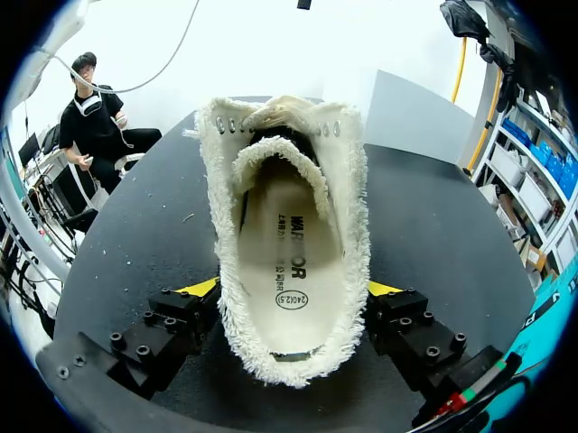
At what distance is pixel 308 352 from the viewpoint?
6.9 cm

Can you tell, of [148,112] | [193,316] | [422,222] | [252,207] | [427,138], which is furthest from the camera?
[148,112]

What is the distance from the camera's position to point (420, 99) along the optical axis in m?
0.233

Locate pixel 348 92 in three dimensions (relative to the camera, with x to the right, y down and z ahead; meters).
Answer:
(0.127, -0.268, 0.344)

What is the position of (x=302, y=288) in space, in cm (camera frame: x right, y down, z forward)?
(0.7, 4.0, 9.9)

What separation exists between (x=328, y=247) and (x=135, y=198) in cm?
21.9

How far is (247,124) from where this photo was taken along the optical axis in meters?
0.129

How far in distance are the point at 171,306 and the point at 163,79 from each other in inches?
56.58

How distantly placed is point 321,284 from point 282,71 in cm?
106.2

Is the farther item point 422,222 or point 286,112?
point 422,222

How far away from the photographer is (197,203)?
0.566 feet

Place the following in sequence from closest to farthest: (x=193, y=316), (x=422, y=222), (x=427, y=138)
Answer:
(x=193, y=316)
(x=422, y=222)
(x=427, y=138)

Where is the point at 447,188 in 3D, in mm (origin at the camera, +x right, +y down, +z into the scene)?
(264, -42, 238)

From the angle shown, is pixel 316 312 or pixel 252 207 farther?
pixel 252 207

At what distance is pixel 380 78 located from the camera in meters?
0.219

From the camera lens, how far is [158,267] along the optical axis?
12.0 cm

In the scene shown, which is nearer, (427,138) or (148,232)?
(148,232)

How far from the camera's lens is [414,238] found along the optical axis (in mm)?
161

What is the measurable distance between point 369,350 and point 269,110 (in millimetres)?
188

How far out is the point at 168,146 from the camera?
0.874ft

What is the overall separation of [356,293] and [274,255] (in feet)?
0.182

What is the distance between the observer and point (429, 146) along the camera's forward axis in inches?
11.85

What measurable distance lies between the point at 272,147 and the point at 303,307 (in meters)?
0.084
